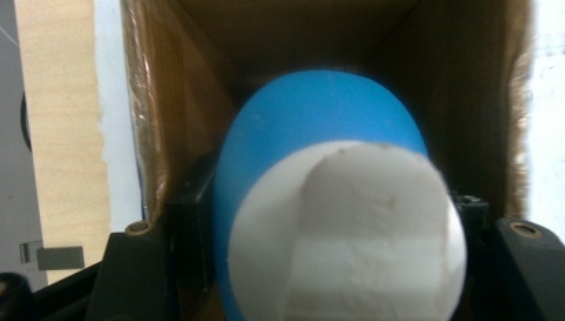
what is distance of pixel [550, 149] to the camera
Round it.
0.23 m
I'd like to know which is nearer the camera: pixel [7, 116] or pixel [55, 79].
pixel [55, 79]
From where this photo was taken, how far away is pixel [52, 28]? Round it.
0.27 m
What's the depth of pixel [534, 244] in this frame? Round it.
0.06 m
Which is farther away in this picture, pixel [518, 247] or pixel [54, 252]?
pixel [54, 252]
